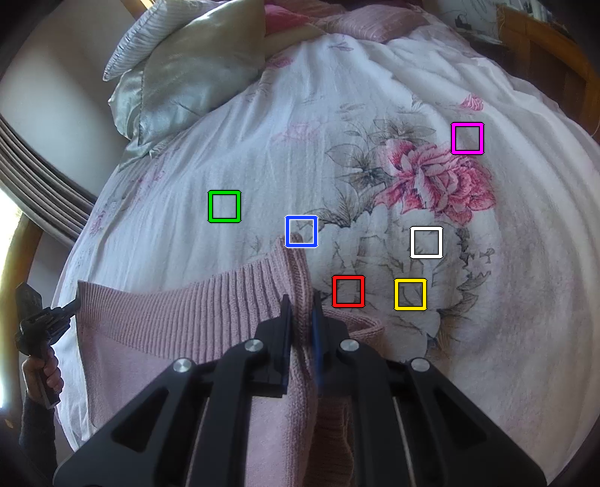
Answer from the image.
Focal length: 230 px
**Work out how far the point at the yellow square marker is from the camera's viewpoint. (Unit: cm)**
14.8 centimeters

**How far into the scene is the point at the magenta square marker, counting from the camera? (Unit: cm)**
18.2 centimeters

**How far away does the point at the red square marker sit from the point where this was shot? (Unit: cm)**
16.9 centimeters

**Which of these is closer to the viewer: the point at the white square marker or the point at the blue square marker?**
the point at the white square marker

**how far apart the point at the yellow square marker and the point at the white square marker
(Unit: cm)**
4.1 centimeters

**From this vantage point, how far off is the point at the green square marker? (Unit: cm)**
26.5 centimeters

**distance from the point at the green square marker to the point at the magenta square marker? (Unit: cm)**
29.3 centimeters

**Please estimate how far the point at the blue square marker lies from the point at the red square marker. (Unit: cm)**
7.1 centimeters

